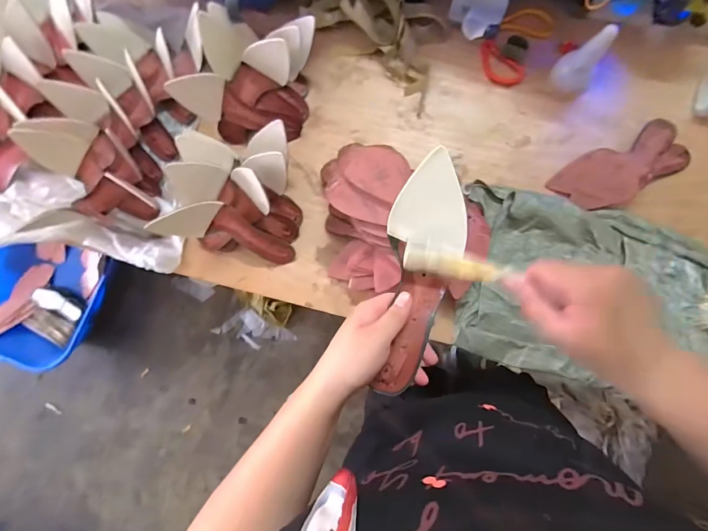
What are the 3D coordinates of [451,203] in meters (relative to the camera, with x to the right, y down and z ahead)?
(0.093, -0.059, 0.354)

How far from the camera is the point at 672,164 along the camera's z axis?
61.1 cm

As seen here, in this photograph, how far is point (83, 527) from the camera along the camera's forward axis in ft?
4.242

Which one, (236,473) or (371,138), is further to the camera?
(371,138)

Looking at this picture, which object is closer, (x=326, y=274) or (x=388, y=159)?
(x=388, y=159)

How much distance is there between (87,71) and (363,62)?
49.8 cm

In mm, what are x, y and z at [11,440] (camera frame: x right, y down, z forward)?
(-1275, 652, 1383)

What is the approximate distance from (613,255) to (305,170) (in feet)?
1.789

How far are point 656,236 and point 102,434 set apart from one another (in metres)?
1.732

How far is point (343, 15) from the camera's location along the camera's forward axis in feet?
2.310

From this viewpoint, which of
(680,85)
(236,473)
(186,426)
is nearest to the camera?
(236,473)

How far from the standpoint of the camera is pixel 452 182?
351 millimetres

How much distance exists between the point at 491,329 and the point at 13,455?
176.3cm

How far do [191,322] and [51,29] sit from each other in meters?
0.937

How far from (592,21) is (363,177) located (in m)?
0.535

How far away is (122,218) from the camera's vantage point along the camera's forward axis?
69.6 cm

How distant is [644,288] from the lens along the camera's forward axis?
0.601m

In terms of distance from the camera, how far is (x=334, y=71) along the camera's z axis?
0.719m

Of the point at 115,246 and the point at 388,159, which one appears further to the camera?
the point at 115,246

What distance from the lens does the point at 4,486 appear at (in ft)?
4.390

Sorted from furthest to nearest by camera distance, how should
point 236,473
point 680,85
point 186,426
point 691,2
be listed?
point 186,426, point 680,85, point 691,2, point 236,473

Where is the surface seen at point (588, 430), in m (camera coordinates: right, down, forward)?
(0.729, 0.511, 1.151)

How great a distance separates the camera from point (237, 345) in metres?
1.358
